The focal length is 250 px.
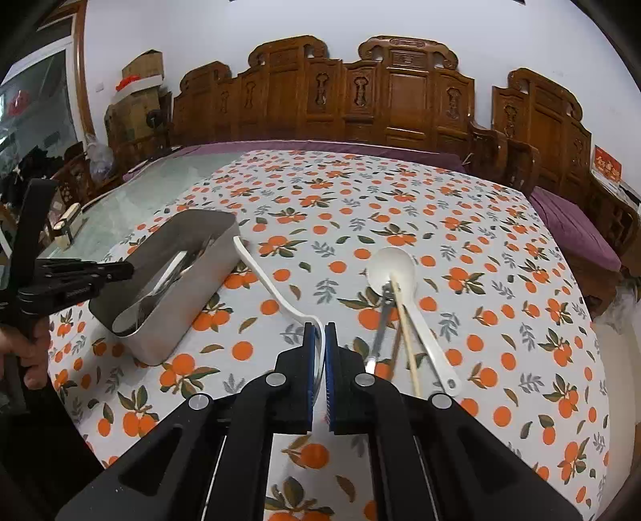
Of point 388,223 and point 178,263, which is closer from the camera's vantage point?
point 178,263

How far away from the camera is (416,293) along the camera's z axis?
0.850 ft

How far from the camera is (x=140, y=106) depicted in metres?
1.22

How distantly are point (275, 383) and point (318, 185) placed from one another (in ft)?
1.48

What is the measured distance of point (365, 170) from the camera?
0.53 metres

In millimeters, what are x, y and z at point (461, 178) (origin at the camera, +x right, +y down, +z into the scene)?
(363, -235, 522)

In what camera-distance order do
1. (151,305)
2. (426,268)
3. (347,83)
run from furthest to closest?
1. (347,83)
2. (426,268)
3. (151,305)

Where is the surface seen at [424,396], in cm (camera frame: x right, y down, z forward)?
(8.8, 10.6, 17.4)

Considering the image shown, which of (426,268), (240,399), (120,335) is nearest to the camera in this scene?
(240,399)

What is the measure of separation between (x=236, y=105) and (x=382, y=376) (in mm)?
1702

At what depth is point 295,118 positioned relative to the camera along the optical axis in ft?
3.97

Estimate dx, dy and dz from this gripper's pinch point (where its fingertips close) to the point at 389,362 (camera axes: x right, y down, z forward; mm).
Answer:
(61, 44, 73)

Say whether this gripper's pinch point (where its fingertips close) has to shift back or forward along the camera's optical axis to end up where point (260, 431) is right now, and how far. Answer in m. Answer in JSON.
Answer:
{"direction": "back", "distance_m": 0.073}

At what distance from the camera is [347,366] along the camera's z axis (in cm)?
9.0

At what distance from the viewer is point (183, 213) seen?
322 mm

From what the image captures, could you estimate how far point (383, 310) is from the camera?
243mm

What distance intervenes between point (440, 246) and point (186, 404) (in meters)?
0.34

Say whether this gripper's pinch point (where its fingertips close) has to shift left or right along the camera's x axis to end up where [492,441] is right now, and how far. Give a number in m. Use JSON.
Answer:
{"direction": "right", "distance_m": 0.048}

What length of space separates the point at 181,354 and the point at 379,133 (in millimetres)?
1265

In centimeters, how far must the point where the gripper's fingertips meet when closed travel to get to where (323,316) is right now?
11.6

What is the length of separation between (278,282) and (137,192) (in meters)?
0.67

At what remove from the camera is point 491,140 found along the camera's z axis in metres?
0.57

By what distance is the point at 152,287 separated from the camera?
0.920 feet

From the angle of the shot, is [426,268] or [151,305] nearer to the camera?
[151,305]

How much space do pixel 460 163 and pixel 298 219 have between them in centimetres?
95.9

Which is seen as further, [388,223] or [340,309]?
[388,223]

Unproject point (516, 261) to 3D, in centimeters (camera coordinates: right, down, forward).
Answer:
(30.3, -1.4, 29.0)
